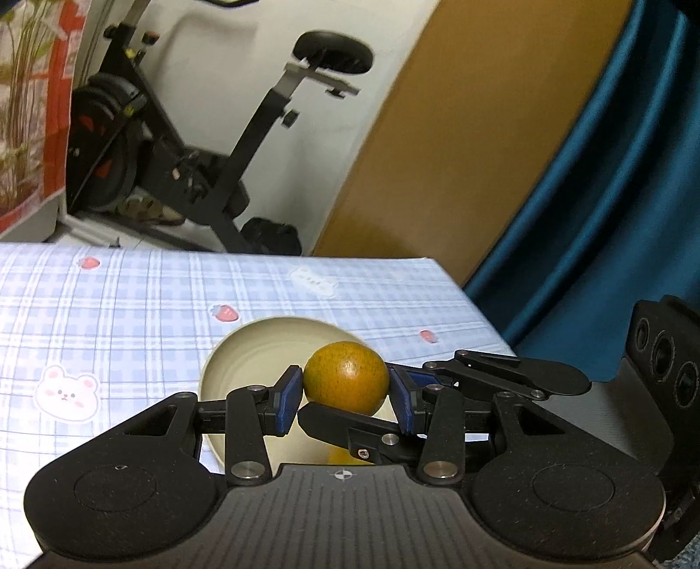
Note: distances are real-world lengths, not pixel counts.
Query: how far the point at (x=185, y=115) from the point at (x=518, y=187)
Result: 1119mm
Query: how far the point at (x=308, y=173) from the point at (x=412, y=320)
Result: 881mm
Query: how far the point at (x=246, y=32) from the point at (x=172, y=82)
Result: 332mm
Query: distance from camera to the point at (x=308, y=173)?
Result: 1151mm
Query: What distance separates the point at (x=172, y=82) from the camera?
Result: 891mm
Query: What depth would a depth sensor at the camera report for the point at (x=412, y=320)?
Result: 451mm
